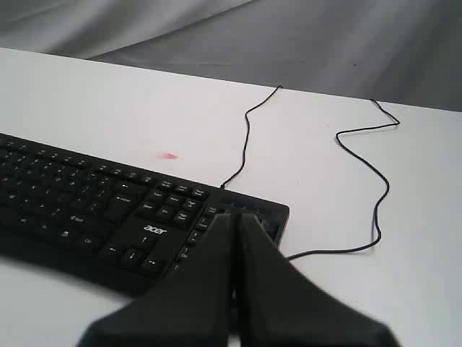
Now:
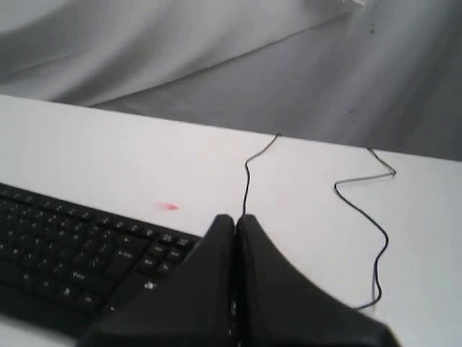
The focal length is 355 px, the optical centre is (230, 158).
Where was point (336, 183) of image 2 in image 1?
[338, 133]
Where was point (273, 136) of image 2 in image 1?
[274, 88]
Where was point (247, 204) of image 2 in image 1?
[246, 153]
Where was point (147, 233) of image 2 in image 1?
[145, 180]
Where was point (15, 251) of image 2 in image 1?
[11, 196]
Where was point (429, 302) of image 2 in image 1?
[427, 246]
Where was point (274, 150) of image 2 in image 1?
[275, 101]
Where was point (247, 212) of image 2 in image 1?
[246, 161]
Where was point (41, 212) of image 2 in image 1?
[36, 160]
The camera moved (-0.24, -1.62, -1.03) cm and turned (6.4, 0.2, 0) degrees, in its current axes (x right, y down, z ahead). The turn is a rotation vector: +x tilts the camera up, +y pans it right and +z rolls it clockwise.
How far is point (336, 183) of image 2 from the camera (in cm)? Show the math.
In image 1: (338, 133)
Lens distortion: small
Without the rotation = (338, 133) rotated by (-6.4, -0.2, 0) degrees = (336, 173)
Parallax in y = 173 - 183 = -10 px
Pixels from centre = 173 - 158 = 15 px
Depth = (focal length · move down - pixels from centre · move ahead) / parallax = (355 · (-1.62) - 15 · (-1.03)) / (-10) = (-575.1 - (-15.45)) / (-10) = -559.65 / (-10) = 56.0 cm
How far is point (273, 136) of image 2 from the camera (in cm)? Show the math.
In image 1: (274, 88)
Lens distortion: small
Without the rotation = (274, 88) rotated by (-6.4, -0.2, 0) degrees = (272, 128)
Parallax in y = 128 - 136 = -8 px, too small to triangulate
Depth ≈ 72.0 cm
